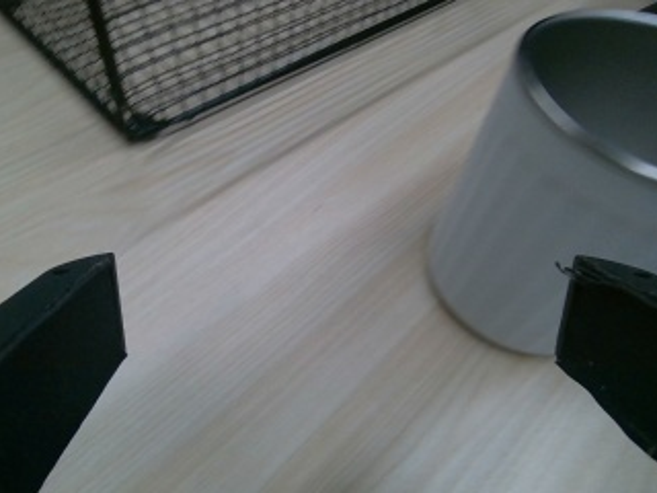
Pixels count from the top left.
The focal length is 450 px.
- How far away does the point at column 378, row 346 sit from the point where this was shot?
- 7.2 inches
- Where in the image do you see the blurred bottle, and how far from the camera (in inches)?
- not in this picture
- Point to the mug, then give the depth in inches.
- column 586, row 185, 4.8 inches
